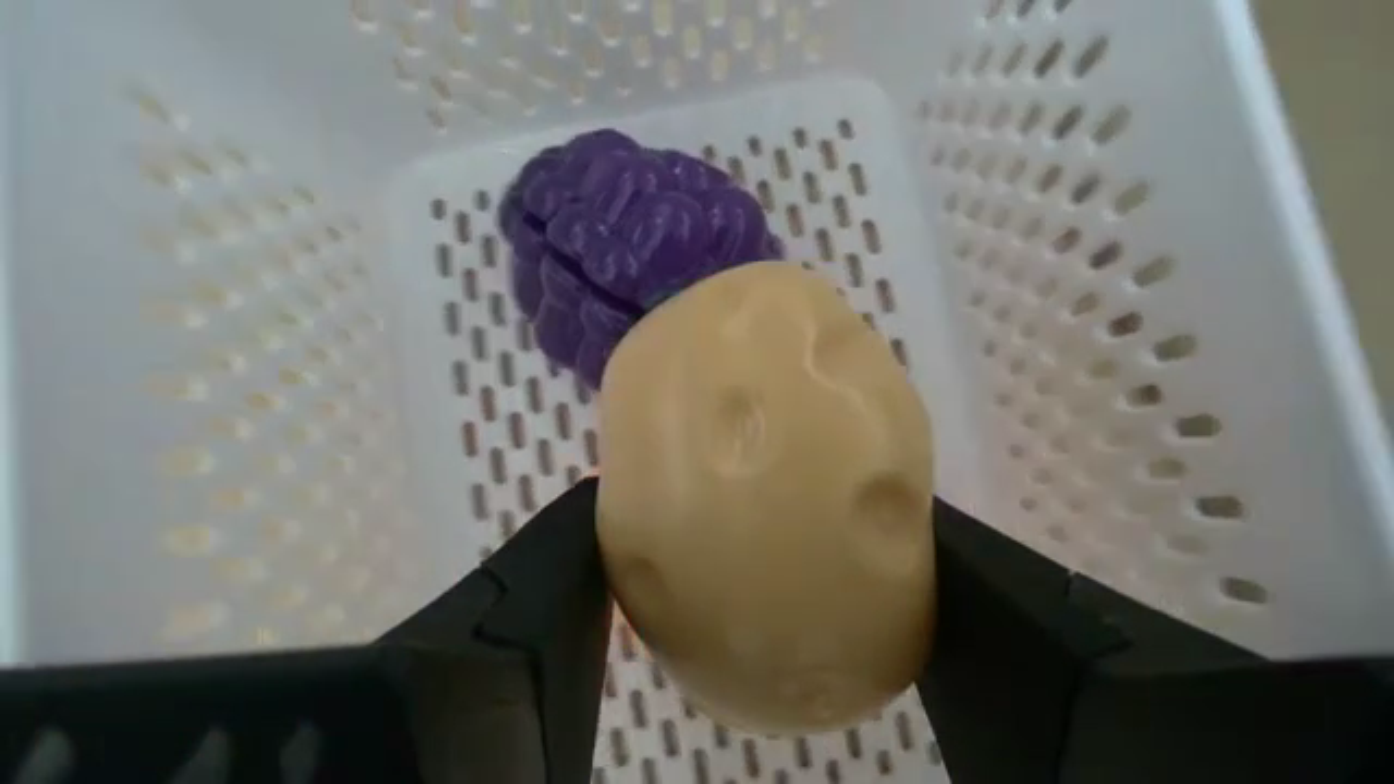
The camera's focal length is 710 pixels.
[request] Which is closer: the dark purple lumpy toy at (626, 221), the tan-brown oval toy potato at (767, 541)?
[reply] the tan-brown oval toy potato
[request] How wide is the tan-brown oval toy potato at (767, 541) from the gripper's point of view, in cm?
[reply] about 3.9 cm
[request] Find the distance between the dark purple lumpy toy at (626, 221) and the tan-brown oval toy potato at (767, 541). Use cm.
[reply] about 6.7 cm
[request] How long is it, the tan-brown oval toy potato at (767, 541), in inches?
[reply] about 2.3 in
